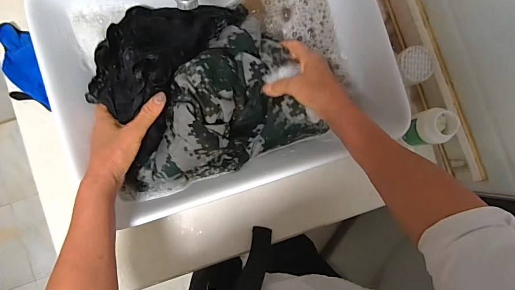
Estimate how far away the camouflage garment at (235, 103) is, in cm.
50.1
